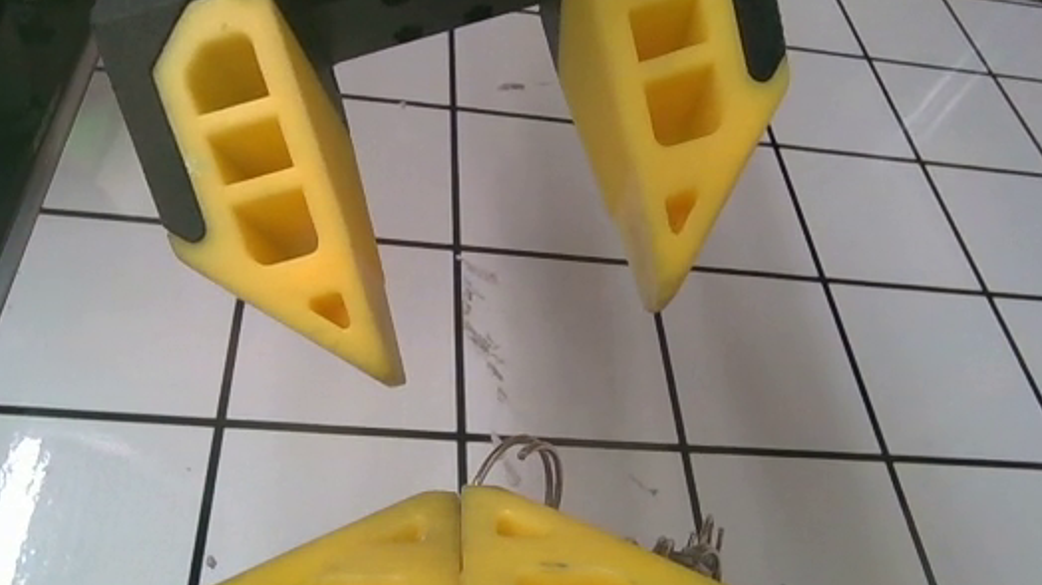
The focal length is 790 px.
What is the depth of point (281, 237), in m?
0.126
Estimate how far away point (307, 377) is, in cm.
33.7
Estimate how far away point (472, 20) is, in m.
0.171
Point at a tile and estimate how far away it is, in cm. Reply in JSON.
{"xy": [112, 327], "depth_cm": 33.6}
